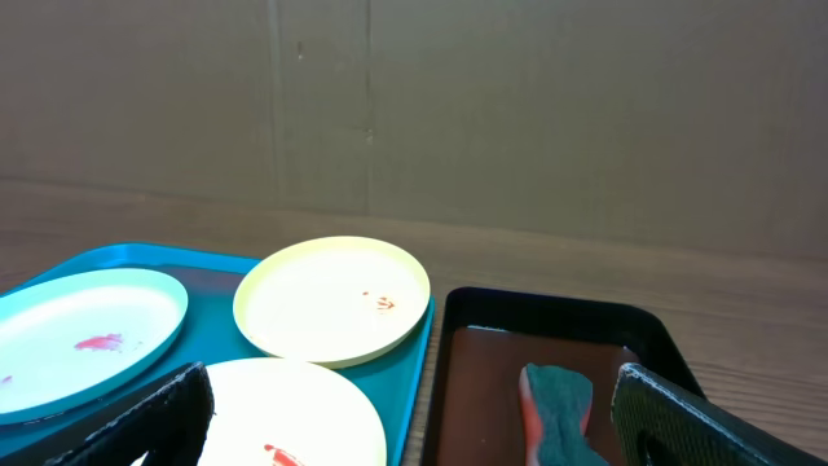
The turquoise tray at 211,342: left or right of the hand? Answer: That's left.
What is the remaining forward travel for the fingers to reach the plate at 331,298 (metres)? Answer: Still 0.285 m.
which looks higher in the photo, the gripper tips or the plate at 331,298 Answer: In the photo, the plate at 331,298 appears higher than the gripper tips.
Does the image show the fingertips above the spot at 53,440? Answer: Yes.
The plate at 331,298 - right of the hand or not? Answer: No.
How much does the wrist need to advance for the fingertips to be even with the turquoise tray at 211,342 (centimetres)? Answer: 22.6 cm ahead.
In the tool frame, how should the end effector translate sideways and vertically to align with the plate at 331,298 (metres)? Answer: To line the gripper up with the plate at 331,298 in its own frame, it should move 0.081 m to the left and 0.166 m down.
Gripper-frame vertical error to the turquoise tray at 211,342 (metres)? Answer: Go 0.175 m down.
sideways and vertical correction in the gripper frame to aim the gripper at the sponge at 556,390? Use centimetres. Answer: It's 10.5 cm to the right and 15.8 cm down in the gripper's frame.
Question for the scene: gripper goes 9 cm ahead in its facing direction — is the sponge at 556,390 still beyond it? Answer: Yes.
